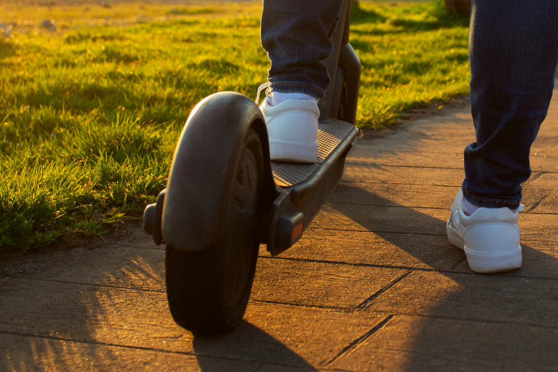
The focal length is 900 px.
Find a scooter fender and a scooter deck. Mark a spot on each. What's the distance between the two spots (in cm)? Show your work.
Scooter fender: at (207, 170), depth ≈ 101.4 cm
Scooter deck: at (325, 150), depth ≈ 137.8 cm
Gap in the image plane ≈ 15.6 cm
Depth gap = 137.8 - 101.4 = 36.4 cm
Straight-line distance = √(gap in the image plane² + depth gap²) = √(15.6² + 36.4²) = 39.6 cm
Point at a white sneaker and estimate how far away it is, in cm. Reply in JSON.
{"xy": [486, 236], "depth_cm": 126.6}
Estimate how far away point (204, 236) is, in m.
0.997
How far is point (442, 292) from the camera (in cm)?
120.5
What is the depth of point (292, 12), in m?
1.291
